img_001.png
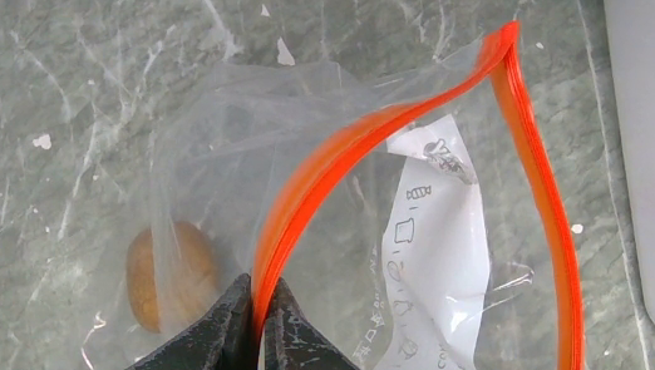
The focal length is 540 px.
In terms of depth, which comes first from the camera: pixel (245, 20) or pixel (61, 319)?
pixel (61, 319)
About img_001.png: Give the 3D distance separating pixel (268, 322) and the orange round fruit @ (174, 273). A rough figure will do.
10 inches
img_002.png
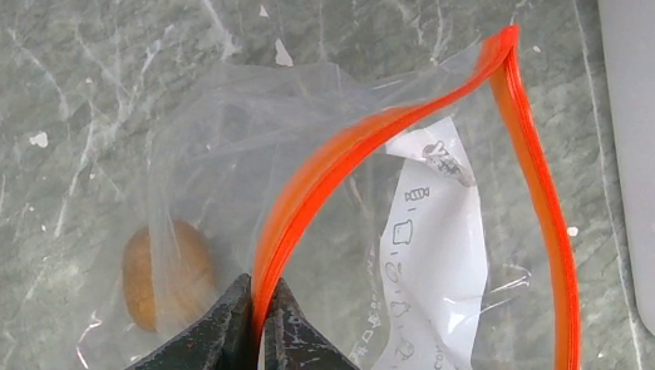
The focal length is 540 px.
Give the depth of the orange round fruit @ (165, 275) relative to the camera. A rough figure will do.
13 inches
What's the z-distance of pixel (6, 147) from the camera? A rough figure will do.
14 inches
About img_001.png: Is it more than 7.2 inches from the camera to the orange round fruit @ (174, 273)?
yes
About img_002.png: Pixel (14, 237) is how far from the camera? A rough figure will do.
13 inches
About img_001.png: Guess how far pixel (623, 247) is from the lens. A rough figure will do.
14 inches
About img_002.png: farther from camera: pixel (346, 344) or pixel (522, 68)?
pixel (522, 68)
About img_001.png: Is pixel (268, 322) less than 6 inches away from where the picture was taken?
yes
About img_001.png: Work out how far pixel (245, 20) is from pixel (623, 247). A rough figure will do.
12 inches
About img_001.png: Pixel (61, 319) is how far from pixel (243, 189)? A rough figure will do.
6 inches
